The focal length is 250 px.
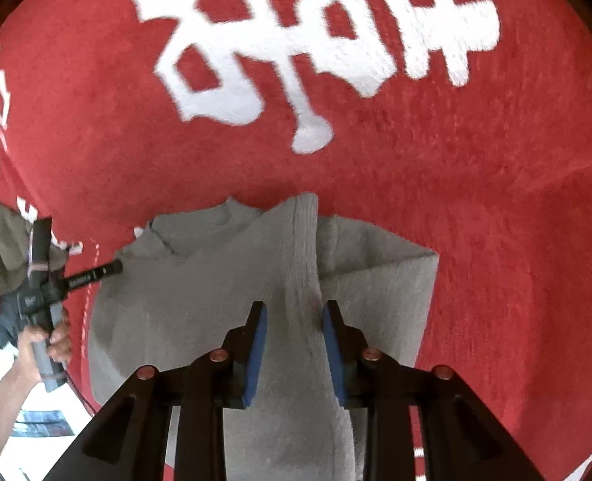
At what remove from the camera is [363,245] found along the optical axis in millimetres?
180

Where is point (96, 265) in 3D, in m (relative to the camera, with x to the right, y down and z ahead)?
(-0.459, 0.053, 0.427)

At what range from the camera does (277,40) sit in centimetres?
8.7

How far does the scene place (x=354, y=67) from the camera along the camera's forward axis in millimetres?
92

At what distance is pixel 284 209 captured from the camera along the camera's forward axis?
194mm

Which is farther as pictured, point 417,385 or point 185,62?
point 185,62

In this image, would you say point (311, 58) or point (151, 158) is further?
point (151, 158)

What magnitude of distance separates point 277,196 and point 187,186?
3.33 inches

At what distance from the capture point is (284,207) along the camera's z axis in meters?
0.194

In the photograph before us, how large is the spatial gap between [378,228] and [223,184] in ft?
0.424

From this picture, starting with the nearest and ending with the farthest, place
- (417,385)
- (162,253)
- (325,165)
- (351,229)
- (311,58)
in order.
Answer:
1. (417,385)
2. (311,58)
3. (325,165)
4. (351,229)
5. (162,253)

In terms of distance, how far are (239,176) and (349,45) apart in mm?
127

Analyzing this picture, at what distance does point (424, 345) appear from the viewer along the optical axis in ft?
0.485

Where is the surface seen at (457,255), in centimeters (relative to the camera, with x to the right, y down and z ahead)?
(12.6, 1.1, 16.2)

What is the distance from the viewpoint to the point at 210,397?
0.062 meters

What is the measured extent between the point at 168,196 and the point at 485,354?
0.321 metres

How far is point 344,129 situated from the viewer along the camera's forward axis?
0.126 meters

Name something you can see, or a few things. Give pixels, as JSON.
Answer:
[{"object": "ribbed band", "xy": [305, 254]}, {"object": "pale floor", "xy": [45, 457]}]
